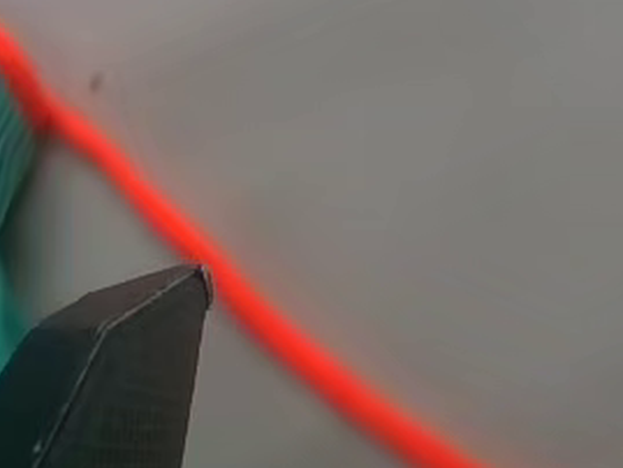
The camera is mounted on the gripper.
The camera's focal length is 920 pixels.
Which is the far one, point (193, 304) or point (31, 117)?
Answer:
point (31, 117)
Would point (82, 348) be more than 0.03 meters from the camera in this shot?
Answer:
yes
Which has the larger distance to the camera, point (420, 455) or point (82, 239)?
Answer:
point (82, 239)
Please determine how far apart point (59, 381) and point (420, 455) are. A rough figure will do.
Answer:
0.06 meters
distance from camera to point (59, 381)? A rough figure will do.
Answer:
0.07 meters
depth from camera for point (420, 355)
A rough figure will do.
Answer:
0.13 meters
dist point (82, 348) to point (82, 239)? A rough figure will do.
Answer:
0.08 meters
